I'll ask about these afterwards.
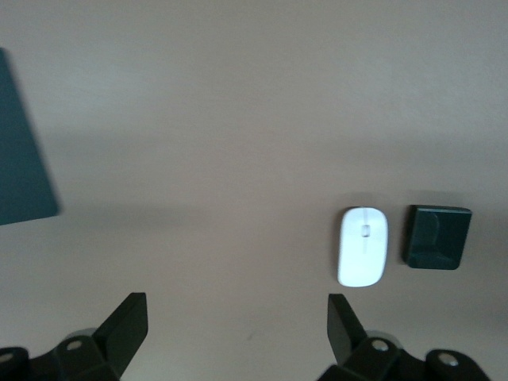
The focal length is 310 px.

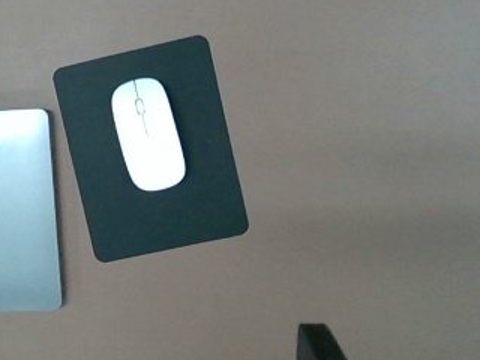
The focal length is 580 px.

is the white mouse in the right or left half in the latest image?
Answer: Left
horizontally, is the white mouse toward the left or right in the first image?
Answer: Right
